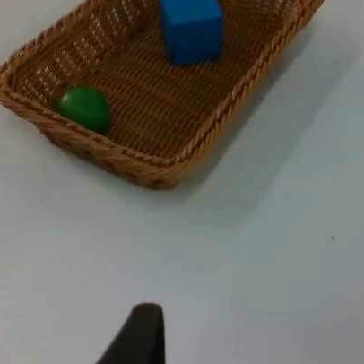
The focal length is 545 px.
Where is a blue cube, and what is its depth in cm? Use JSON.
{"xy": [191, 23], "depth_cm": 49.6}
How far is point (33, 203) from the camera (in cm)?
45.0
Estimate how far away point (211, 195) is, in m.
0.464
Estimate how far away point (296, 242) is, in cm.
44.0
